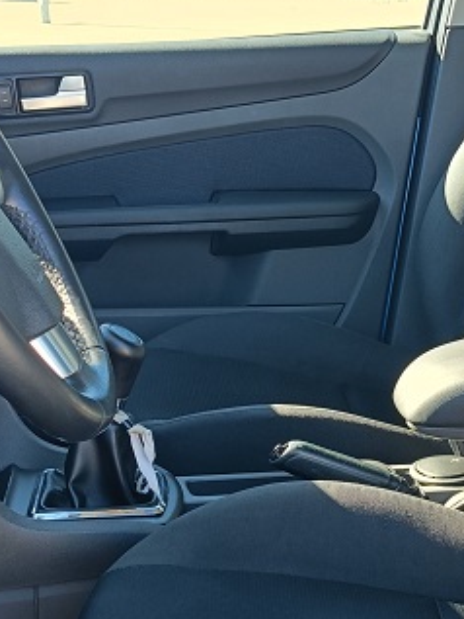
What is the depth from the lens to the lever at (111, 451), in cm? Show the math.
Opposite edges: (102, 325), (121, 511)
Physical size parallel to the image plane ≈ 19.0 cm
Size in the image = √((121 − 102)² + (511 − 325)²) = 187 px
Focal length ≈ 1270 px
Distance = focal length × physical size ÷ size in the image = 1270 × 19.0 ÷ 187 = 129.0 cm
